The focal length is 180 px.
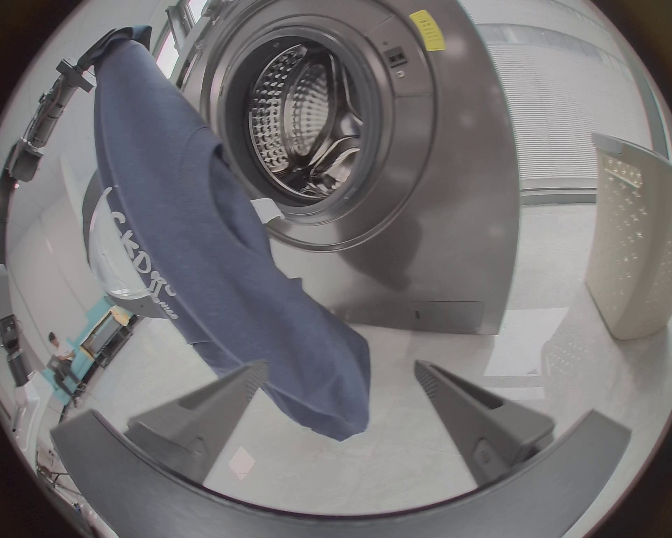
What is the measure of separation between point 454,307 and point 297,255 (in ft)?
1.076

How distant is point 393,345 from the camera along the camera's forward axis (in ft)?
1.223

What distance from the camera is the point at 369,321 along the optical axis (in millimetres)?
428

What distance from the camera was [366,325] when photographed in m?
0.446

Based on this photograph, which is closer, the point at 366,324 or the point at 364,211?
the point at 364,211

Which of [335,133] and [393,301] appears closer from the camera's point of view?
[393,301]

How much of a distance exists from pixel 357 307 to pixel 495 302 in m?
0.276

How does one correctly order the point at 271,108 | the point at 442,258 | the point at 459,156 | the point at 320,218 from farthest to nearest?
the point at 271,108, the point at 320,218, the point at 442,258, the point at 459,156

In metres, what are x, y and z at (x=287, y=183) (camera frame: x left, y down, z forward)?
(0.144, -0.252, 0.500)

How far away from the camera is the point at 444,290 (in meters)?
0.270

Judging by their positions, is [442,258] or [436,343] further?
[436,343]

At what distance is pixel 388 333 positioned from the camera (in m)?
0.402

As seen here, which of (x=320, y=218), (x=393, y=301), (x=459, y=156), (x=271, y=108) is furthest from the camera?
(x=271, y=108)

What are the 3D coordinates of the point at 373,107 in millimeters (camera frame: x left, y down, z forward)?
(-43, -185, 164)

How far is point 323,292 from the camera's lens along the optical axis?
44.0 centimetres

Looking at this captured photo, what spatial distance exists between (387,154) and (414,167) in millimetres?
36

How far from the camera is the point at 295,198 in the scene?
14.59 inches

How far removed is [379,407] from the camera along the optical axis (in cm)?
27.5

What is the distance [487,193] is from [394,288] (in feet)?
0.691

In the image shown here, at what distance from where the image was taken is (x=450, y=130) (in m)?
0.142

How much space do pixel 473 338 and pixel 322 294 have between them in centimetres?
35.1

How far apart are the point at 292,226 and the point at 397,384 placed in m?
0.369

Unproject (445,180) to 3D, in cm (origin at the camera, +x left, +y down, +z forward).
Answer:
(-12.5, -10.1, 17.8)
